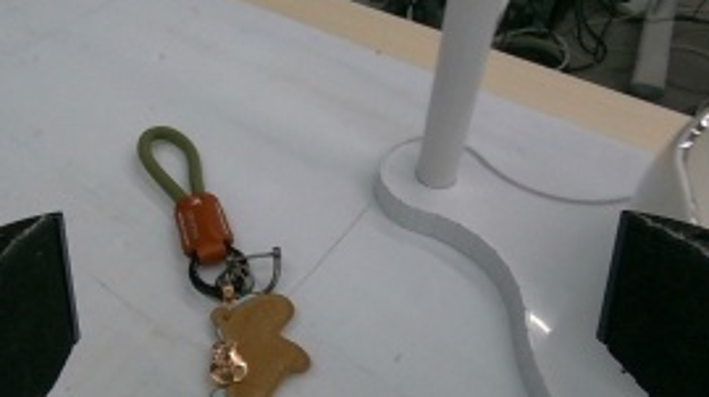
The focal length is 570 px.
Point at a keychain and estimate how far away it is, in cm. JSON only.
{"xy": [253, 356], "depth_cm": 23.4}
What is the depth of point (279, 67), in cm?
38.1
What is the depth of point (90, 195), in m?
0.305
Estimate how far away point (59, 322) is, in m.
0.085
